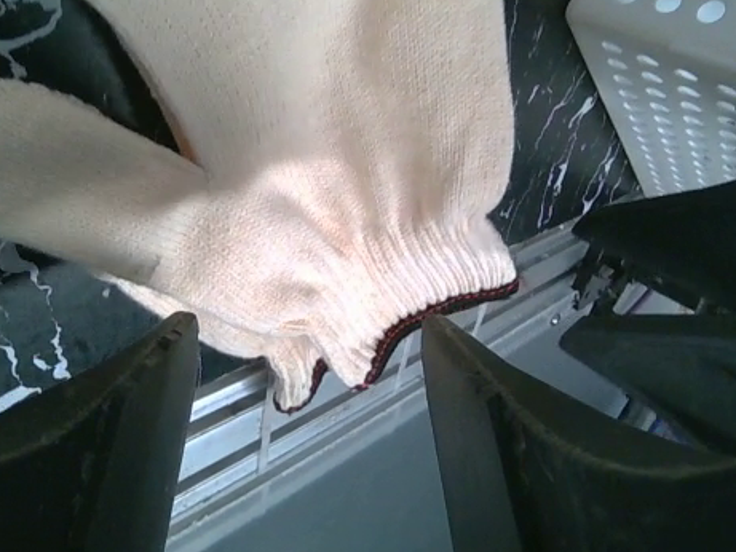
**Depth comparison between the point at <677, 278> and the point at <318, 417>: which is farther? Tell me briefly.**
Probably the point at <318, 417>.

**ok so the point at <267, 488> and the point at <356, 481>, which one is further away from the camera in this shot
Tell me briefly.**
The point at <356, 481>, by depth.

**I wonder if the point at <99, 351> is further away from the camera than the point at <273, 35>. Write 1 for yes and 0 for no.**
1

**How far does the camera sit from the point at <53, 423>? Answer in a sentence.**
I'd say 7.7 centimeters.

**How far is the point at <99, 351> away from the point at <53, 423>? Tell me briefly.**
10.0 centimeters

